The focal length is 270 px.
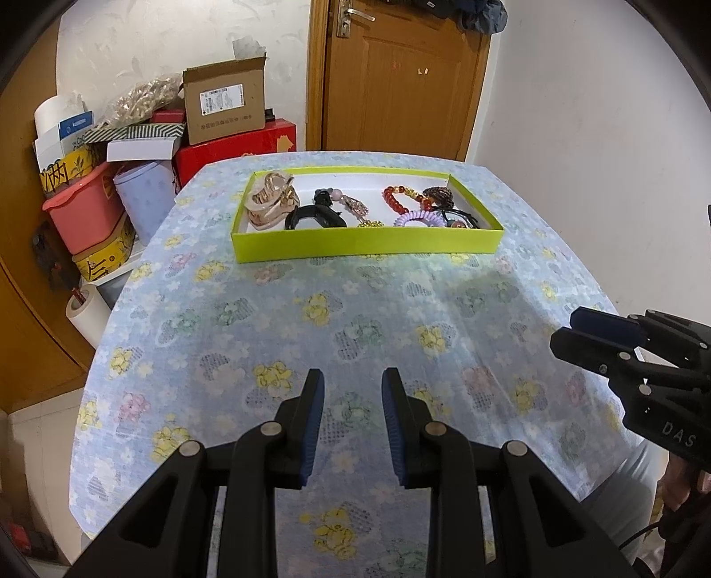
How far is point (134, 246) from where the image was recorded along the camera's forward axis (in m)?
0.660

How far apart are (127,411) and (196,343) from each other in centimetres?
7.9

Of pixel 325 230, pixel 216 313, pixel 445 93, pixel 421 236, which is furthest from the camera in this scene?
pixel 445 93

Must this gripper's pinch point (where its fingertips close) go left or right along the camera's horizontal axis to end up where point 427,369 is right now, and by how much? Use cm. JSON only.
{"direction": "right", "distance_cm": 5.2}

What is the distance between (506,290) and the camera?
240 millimetres

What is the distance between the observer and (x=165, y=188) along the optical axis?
59.1cm

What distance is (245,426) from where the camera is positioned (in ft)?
0.475

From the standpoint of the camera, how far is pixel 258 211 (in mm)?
250

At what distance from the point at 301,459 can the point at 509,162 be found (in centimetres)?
157.3

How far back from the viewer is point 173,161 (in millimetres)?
609

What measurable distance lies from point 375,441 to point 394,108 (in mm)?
1216

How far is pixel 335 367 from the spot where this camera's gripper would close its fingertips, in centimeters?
4.9

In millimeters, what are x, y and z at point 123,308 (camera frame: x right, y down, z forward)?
(-216, 3, 192)

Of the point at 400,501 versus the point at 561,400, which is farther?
the point at 561,400

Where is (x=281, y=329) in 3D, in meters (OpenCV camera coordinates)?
(-0.051, 0.018, 0.194)

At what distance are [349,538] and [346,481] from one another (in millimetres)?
35

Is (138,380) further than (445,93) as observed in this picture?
No

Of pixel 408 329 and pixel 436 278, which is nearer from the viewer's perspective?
pixel 408 329

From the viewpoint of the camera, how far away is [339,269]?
9.45 inches

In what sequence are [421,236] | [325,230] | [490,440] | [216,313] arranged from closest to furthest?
1. [490,440]
2. [216,313]
3. [325,230]
4. [421,236]

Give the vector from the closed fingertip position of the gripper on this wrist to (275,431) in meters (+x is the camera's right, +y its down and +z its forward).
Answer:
(-0.023, 0.004, -0.055)

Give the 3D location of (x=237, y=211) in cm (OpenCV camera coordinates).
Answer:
(-11.1, -9.1, 23.8)

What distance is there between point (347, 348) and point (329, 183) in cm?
24.6

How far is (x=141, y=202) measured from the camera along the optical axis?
0.559 m

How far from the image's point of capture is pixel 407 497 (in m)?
0.123

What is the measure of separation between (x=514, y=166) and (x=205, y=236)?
4.818 feet

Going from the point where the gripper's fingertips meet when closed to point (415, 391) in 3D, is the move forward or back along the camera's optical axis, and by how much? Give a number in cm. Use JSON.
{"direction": "forward", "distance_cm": 3.8}
